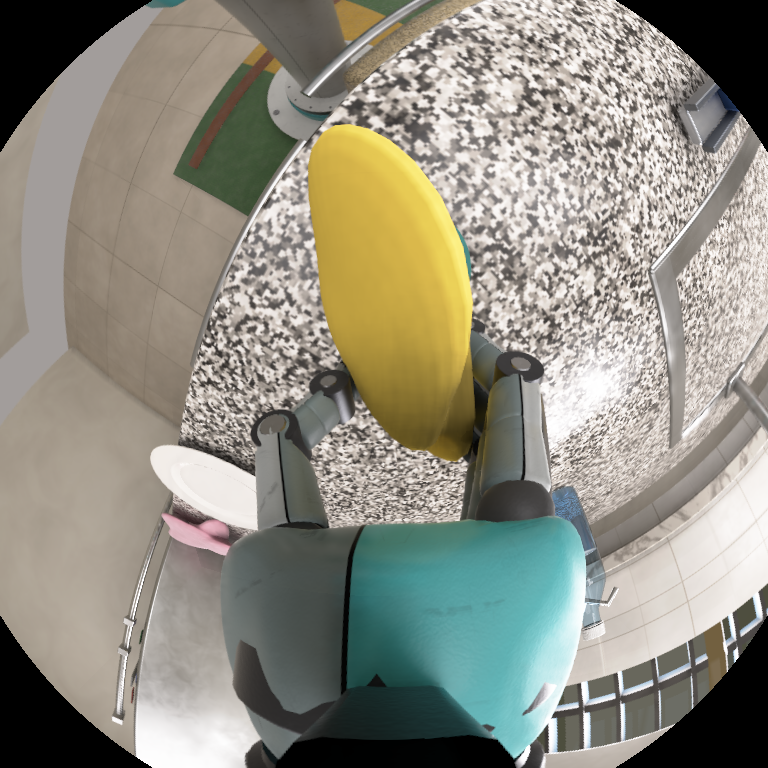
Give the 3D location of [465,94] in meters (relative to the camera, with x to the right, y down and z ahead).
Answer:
(0.048, -0.171, 0.087)

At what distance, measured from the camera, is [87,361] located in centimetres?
120.6

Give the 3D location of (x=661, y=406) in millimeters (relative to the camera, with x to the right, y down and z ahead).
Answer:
(411, 33, 248)

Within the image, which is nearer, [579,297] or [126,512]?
[579,297]

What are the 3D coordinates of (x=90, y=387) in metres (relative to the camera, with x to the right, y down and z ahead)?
(-2.204, 0.026, 1.160)

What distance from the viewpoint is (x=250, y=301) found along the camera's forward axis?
0.17 meters

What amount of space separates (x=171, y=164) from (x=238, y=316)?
1.28 metres

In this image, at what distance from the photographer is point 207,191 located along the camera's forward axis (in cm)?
73.5

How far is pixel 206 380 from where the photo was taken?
22.0 cm

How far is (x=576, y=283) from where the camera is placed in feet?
0.53

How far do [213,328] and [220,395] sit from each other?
75 millimetres

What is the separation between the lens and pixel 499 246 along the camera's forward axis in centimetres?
15.1

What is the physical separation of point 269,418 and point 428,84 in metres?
0.20

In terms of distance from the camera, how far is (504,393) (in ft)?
0.20

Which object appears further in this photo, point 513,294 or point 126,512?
point 126,512

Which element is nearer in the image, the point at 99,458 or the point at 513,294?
the point at 513,294

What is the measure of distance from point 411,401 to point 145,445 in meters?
2.15

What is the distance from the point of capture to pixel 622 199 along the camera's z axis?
111mm

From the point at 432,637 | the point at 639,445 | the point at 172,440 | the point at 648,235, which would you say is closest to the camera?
the point at 432,637

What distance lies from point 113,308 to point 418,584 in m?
1.99

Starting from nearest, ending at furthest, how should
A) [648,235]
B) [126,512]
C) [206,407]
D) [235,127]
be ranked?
[648,235]
[206,407]
[235,127]
[126,512]

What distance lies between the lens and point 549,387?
224 millimetres

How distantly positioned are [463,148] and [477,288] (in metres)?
0.10
